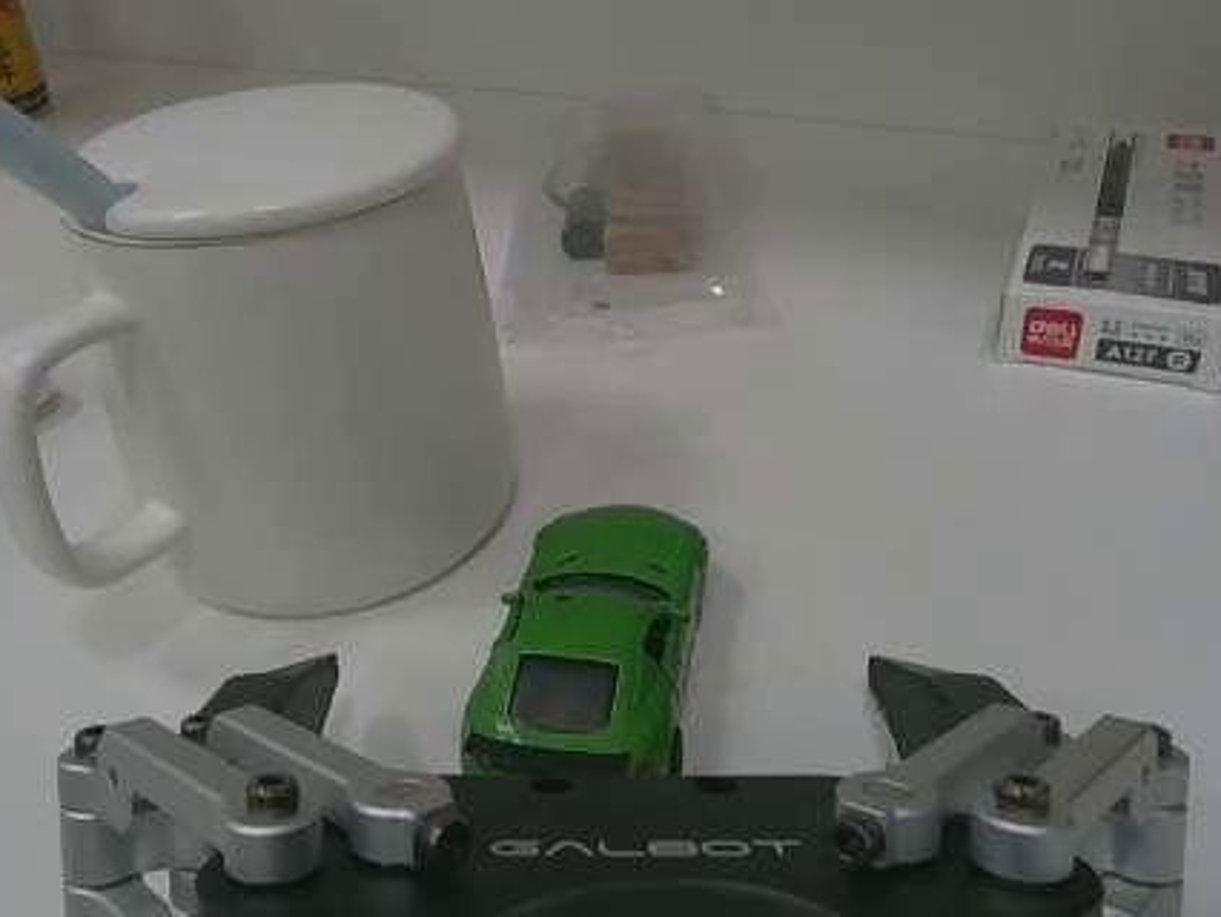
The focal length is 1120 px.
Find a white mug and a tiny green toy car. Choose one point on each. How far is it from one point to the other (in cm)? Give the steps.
White mug: pixel (288, 305), depth ≈ 21.2 cm
Tiny green toy car: pixel (580, 686), depth ≈ 19.7 cm
Difference in the image plane ≈ 8.8 cm
Depth difference = 21.2 - 19.7 = 1.5 cm
Total distance = √(difference in the image plane² + depth difference²) = √(8.8² + 1.5²) = 8.9 cm
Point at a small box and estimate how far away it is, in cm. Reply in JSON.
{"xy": [1127, 256], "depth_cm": 31.7}
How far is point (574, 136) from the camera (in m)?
0.51
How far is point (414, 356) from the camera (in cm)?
23.1
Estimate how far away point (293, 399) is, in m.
0.22
